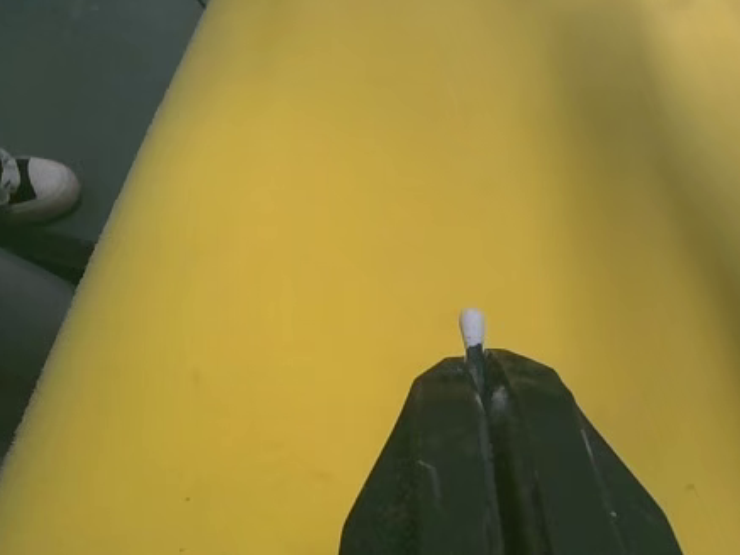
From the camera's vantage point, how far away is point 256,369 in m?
0.152

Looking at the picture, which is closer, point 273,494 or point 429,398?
point 429,398

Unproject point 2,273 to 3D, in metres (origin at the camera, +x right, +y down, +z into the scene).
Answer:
(-0.173, -0.002, 0.328)

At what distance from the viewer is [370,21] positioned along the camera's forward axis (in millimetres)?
227

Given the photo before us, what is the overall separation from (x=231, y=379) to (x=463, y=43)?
144 mm

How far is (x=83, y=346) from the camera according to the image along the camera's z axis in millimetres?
149

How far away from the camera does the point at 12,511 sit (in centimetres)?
12.9

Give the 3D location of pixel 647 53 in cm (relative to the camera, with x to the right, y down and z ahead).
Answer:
(10.5, -8.5, 24.5)

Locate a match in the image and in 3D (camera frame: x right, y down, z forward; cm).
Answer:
[469, 335], at (1.6, 0.9, 10.6)

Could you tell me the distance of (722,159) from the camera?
0.218m

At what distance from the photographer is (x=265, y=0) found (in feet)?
0.734

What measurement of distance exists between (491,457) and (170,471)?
0.088 metres

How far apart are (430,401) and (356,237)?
0.334 ft

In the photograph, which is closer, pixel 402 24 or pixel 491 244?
pixel 491 244

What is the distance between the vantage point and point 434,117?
0.674 ft

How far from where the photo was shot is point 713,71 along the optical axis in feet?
0.807

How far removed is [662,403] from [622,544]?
0.115 meters
